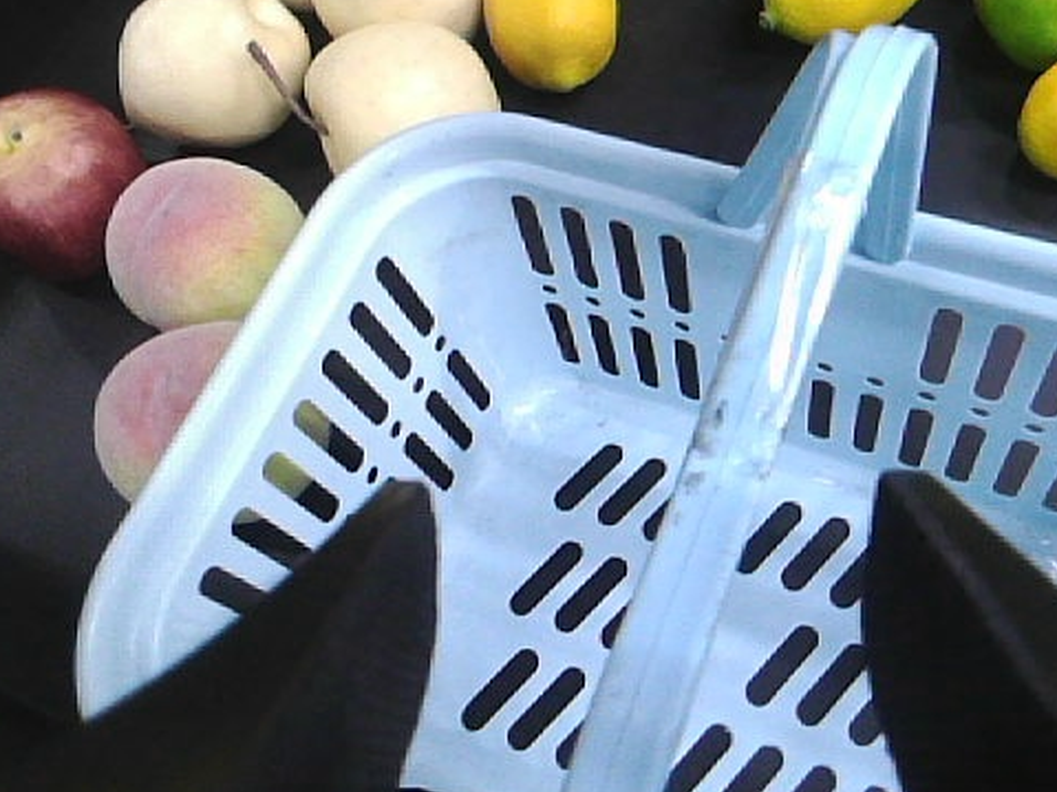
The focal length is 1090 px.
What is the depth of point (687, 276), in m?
0.35
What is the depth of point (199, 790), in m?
0.07
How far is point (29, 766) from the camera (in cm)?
7.1
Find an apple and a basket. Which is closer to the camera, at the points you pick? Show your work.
Apple: at (56, 157), depth ≈ 45.6 cm
Basket: at (497, 318), depth ≈ 39.7 cm
Compare the depths: 39.7 < 45.6
Answer: basket
